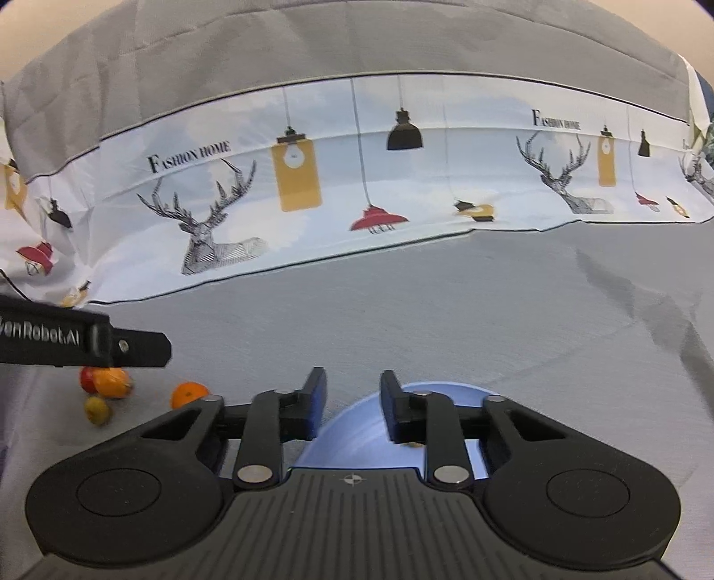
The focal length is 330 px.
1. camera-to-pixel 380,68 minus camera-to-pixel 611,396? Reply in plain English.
My estimate is 163 mm.
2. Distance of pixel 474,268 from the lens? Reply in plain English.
It's about 375 mm away.
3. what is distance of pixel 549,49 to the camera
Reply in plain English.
Depth: 394 mm.
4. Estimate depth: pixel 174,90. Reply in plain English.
I'd say 358 mm.
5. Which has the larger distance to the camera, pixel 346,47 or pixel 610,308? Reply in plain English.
Pixel 346,47 is farther.
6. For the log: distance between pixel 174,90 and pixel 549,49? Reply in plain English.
Around 627 mm, point to point.
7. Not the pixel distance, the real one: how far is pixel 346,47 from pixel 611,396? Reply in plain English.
That's roughly 540 mm.
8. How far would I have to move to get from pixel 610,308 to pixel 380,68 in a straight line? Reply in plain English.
The distance is about 448 mm.
